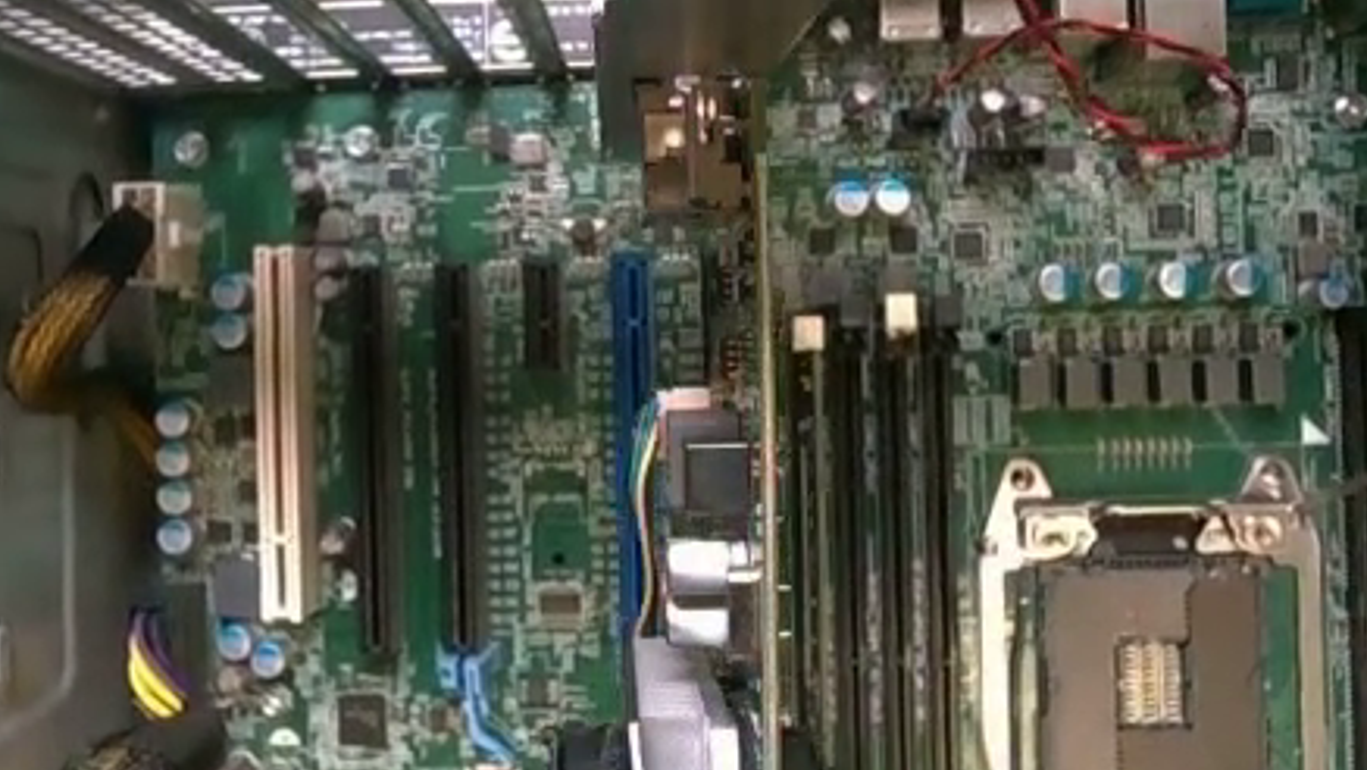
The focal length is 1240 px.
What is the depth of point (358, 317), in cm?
28.6
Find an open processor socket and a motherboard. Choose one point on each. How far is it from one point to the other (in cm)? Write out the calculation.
Open processor socket: at (1143, 683), depth ≈ 27.9 cm
Motherboard: at (533, 574), depth ≈ 29.2 cm
Gap in the image plane ≈ 14.2 cm
Depth gap = 29.2 − 27.9 = 1.3 cm
Distance = √(gap in the image plane² + depth gap²) = √(14.2² + 1.3²) = 14.3 cm
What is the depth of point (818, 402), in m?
0.283
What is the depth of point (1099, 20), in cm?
25.6
